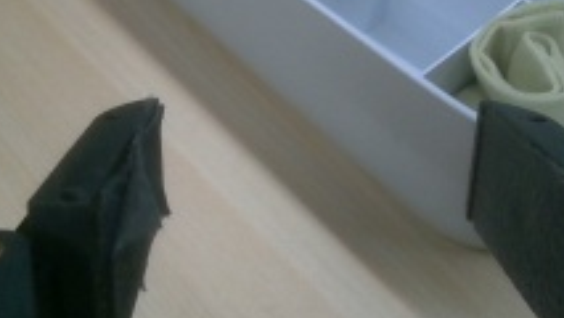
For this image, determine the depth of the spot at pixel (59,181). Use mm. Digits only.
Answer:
73
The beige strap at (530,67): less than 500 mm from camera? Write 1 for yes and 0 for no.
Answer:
1
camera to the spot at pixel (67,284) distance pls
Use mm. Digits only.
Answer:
70
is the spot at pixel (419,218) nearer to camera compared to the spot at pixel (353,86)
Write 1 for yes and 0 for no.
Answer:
0
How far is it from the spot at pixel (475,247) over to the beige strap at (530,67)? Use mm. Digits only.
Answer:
71
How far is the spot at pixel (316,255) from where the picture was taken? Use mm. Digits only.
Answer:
221
